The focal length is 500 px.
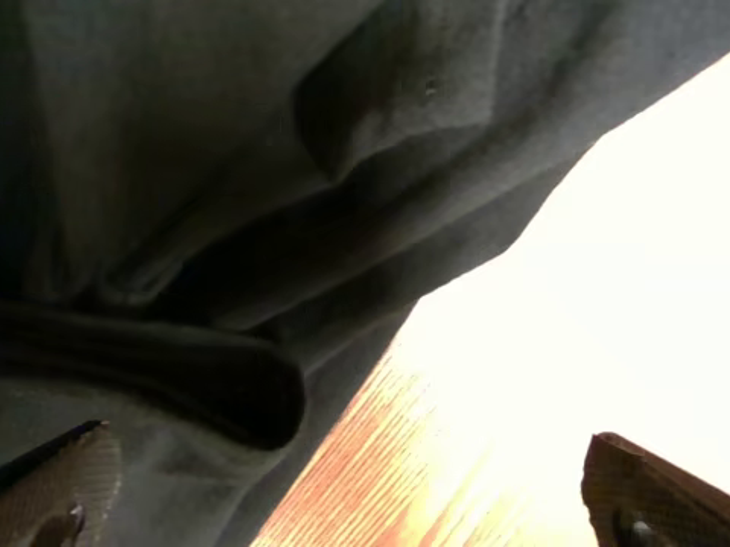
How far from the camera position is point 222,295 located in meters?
0.109

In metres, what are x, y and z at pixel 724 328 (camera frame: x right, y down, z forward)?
(0.136, 0.021, 0.189)

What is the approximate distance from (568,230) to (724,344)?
0.097 metres

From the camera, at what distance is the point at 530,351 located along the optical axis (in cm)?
17.1

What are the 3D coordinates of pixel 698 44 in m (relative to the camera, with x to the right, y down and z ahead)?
(0.070, -0.048, 0.104)

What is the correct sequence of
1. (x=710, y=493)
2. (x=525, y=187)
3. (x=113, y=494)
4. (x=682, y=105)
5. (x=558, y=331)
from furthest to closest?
1. (x=558, y=331)
2. (x=682, y=105)
3. (x=525, y=187)
4. (x=113, y=494)
5. (x=710, y=493)

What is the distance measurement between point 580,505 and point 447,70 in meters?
0.205

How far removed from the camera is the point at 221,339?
0.112m

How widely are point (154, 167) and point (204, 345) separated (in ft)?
0.132

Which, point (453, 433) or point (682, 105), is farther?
point (453, 433)

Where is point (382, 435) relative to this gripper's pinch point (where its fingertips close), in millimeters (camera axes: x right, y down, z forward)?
(9, 23, 77)

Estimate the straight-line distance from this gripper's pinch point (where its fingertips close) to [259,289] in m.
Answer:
0.039

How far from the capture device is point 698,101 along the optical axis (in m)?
0.142

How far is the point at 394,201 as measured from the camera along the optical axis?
4.22 inches

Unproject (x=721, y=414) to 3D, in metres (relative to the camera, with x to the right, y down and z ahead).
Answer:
(0.153, 0.060, 0.213)

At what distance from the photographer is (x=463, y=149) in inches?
4.12

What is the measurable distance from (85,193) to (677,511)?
4.49 inches

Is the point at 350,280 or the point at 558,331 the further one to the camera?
the point at 558,331

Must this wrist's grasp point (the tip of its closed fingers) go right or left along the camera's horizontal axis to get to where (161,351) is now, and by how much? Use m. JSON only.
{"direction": "left", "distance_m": 0.042}

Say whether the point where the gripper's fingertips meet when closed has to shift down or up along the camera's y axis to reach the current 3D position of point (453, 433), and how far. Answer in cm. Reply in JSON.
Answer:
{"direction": "down", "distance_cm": 2.5}

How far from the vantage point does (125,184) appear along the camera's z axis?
98 mm

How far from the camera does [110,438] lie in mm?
92

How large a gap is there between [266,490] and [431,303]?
0.265ft

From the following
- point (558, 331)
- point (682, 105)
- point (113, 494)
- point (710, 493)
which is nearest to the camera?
point (710, 493)

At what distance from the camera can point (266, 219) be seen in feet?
0.348

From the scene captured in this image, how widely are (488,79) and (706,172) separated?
3.84 inches

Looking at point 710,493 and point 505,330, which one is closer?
point 710,493
